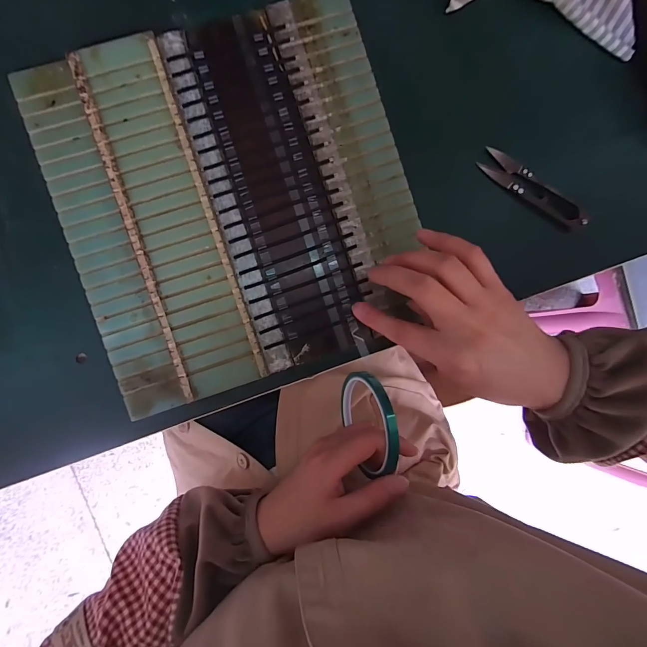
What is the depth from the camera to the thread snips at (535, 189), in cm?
27.4
